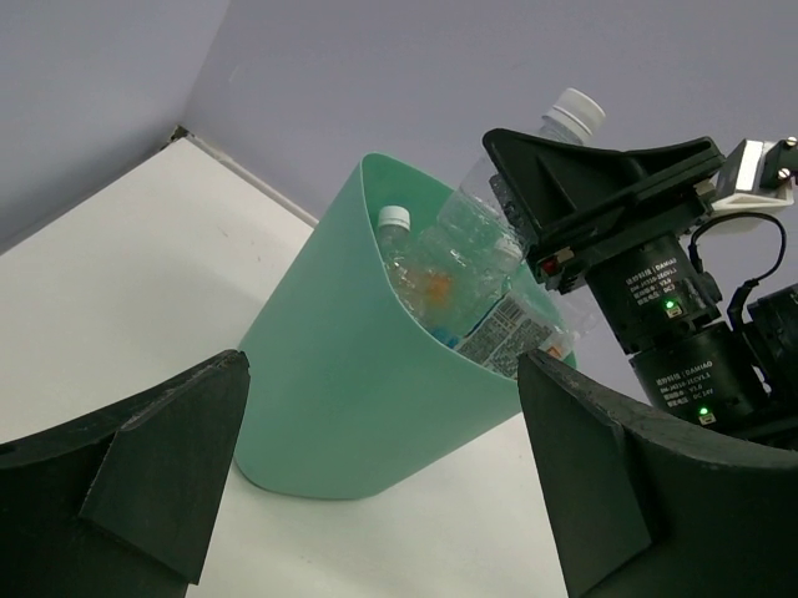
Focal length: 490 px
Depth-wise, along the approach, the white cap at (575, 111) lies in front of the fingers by 0.17 m.
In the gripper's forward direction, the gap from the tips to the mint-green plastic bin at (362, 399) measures 0.08 m.
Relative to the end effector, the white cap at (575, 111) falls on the right.
